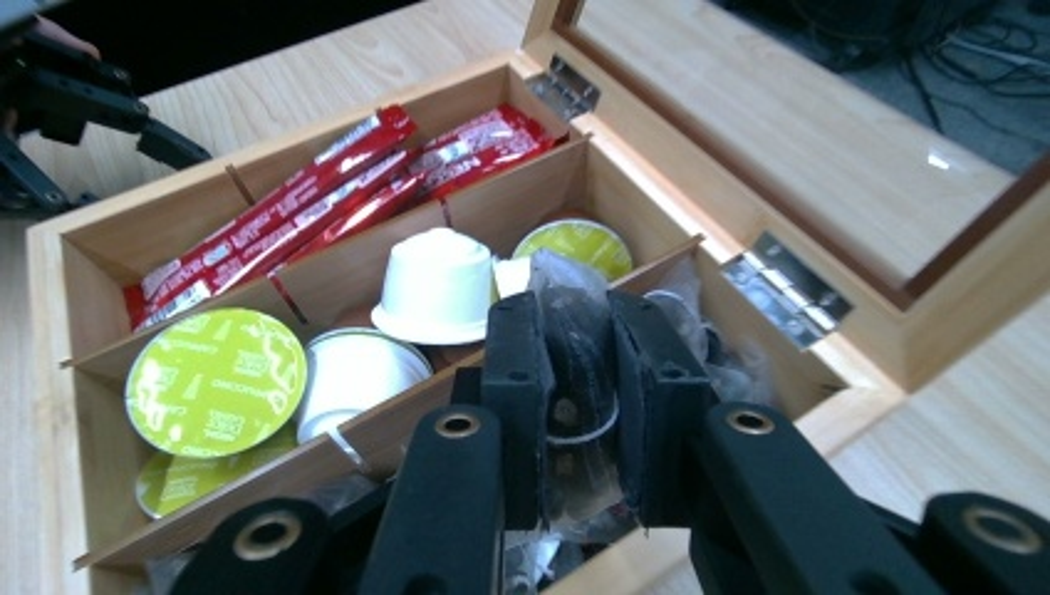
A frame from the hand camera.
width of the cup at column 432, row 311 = 3.9 centimetres
